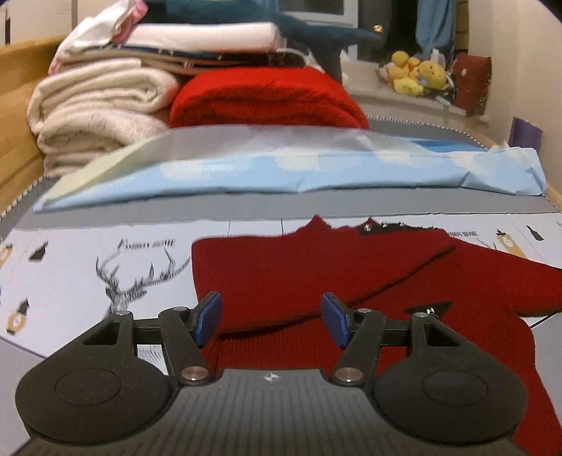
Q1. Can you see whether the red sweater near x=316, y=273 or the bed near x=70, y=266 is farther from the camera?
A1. the bed

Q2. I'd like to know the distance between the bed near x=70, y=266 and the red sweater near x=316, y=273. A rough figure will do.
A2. 45 centimeters

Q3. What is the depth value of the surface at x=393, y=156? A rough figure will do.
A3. 69 centimeters

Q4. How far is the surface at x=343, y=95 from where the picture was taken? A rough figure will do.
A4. 67 centimeters

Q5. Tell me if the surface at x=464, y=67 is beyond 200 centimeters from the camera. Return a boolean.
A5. false

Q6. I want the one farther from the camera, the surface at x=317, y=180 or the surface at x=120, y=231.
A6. the surface at x=317, y=180

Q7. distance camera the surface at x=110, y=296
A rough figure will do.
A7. 35 centimeters

